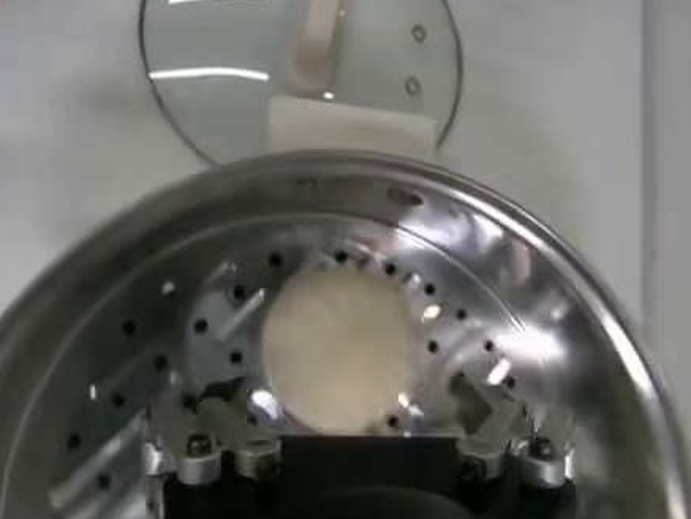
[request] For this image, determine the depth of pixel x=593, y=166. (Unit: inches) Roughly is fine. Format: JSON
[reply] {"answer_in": 20}
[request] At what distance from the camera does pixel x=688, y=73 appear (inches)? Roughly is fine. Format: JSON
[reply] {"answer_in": 21}
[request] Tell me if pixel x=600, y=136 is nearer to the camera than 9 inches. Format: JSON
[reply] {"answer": false}
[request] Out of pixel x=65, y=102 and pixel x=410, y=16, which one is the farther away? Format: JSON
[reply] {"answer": "pixel x=410, y=16"}
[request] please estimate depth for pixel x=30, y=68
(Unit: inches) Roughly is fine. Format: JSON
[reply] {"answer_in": 15}
